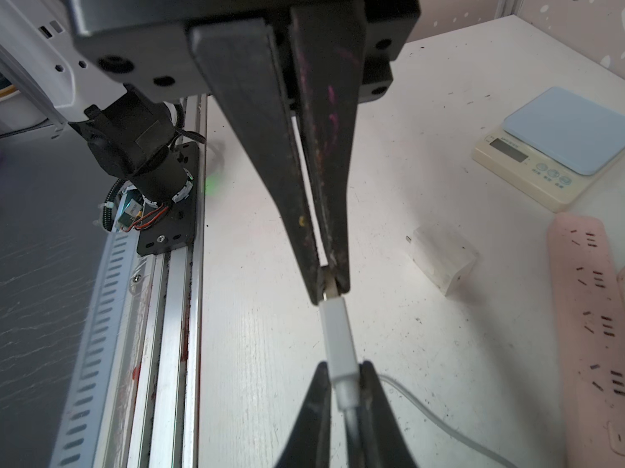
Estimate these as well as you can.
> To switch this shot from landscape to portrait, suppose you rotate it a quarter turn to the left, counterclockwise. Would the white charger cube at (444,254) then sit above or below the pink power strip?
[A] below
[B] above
[A]
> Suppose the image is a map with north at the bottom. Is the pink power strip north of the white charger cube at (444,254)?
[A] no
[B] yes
[B]
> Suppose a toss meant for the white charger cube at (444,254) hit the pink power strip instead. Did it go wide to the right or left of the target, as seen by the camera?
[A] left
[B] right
[B]
